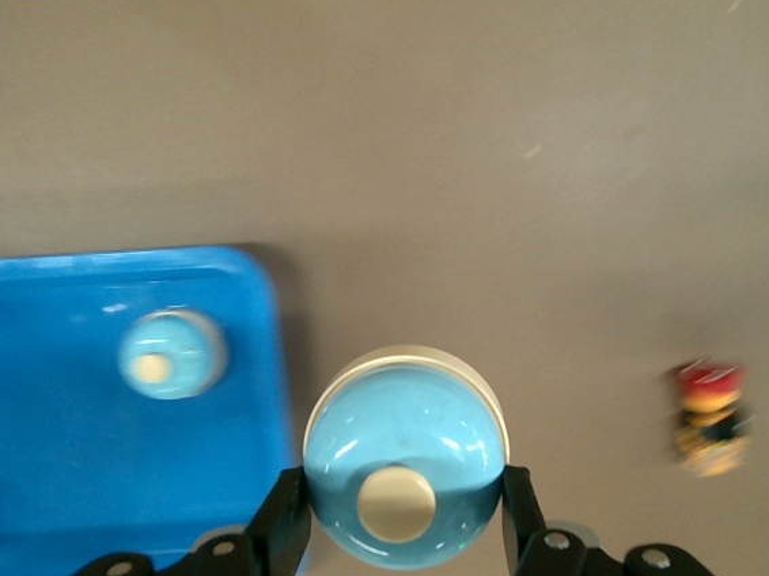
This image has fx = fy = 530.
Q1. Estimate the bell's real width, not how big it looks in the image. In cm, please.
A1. approx. 5.8 centimetres

